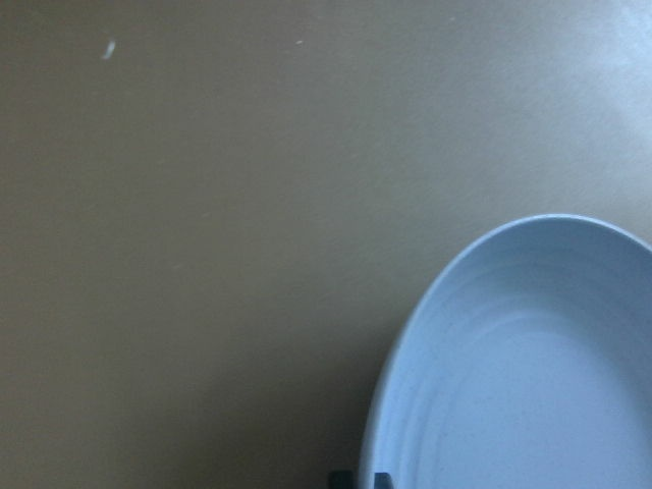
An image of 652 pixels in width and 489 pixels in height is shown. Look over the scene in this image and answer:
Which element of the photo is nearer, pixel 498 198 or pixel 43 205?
pixel 43 205

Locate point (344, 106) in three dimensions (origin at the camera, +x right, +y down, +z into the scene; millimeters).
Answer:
(9, -66, 222)

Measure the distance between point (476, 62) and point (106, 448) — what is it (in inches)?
9.67

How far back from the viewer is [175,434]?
16.7 centimetres

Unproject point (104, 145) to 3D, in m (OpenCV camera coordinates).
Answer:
(-0.087, -0.040, 0.185)

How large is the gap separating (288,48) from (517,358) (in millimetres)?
172

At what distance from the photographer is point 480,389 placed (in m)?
0.192

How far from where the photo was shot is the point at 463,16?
0.258 m

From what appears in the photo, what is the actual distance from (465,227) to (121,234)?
150mm

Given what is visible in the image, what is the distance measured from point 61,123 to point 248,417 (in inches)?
5.22

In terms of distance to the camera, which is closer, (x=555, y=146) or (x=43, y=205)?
(x=43, y=205)

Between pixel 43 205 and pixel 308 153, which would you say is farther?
pixel 308 153

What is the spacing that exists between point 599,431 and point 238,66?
0.227 m

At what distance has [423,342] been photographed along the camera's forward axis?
18.1 cm

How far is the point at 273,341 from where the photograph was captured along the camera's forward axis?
184mm

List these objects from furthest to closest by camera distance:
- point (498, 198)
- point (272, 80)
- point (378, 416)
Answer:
point (498, 198)
point (272, 80)
point (378, 416)

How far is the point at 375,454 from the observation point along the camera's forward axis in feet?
0.500

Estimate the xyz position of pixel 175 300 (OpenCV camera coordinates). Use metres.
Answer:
(-0.057, 0.020, 0.178)

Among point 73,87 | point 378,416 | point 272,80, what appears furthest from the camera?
point 272,80

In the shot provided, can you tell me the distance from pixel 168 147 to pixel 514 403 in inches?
6.98

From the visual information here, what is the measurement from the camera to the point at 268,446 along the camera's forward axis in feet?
0.569

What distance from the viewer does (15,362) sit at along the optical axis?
0.521 ft

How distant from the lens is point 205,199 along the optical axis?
0.191 m
